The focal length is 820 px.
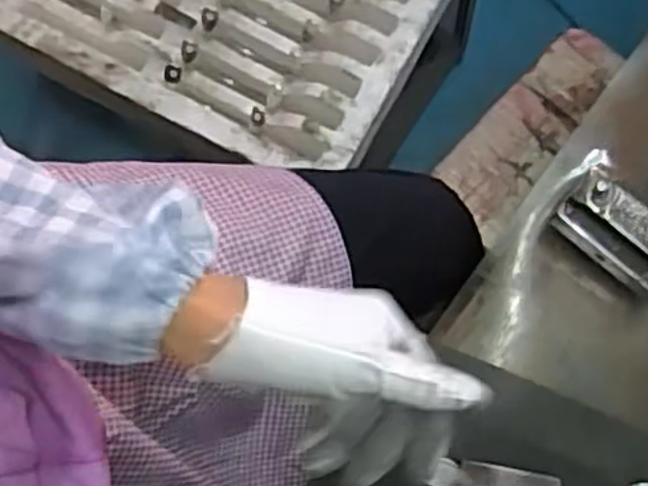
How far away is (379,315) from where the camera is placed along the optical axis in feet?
1.25

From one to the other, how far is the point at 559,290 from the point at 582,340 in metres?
0.03

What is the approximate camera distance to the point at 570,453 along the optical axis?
0.45 metres

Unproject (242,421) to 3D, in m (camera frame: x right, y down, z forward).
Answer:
(-0.062, 0.138, 0.626)

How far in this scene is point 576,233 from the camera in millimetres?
455

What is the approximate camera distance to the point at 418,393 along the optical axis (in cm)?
36.1

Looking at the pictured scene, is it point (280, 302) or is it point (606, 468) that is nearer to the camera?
point (280, 302)

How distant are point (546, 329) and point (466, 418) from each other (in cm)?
7.5

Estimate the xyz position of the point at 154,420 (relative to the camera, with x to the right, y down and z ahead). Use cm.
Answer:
(-11.5, 12.2, 56.0)

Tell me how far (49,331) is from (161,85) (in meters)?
0.44

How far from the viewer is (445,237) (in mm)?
672

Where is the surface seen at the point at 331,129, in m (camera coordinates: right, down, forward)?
(0.007, -0.100, 0.745)

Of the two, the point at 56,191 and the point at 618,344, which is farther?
the point at 618,344

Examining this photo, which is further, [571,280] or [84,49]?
[84,49]

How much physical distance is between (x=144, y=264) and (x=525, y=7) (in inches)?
48.59

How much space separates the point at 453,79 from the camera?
1.37 meters

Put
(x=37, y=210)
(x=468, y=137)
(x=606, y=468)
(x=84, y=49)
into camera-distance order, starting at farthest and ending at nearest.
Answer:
(x=468, y=137) → (x=84, y=49) → (x=606, y=468) → (x=37, y=210)

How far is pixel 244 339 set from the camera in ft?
1.15

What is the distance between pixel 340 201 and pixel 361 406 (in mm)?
283

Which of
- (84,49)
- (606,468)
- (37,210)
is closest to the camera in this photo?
(37,210)

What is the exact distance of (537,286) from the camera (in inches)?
18.89

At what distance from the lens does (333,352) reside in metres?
0.35

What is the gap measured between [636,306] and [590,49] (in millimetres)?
570
